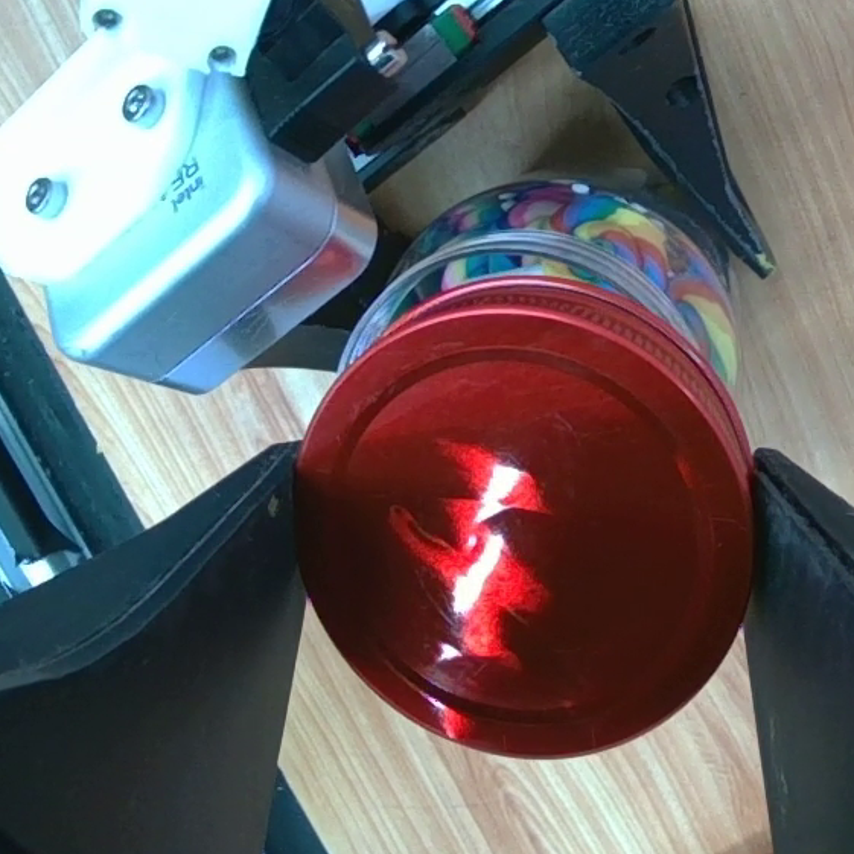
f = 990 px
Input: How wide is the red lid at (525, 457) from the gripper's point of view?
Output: 60 millimeters.
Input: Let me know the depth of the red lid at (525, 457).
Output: 123 millimeters.
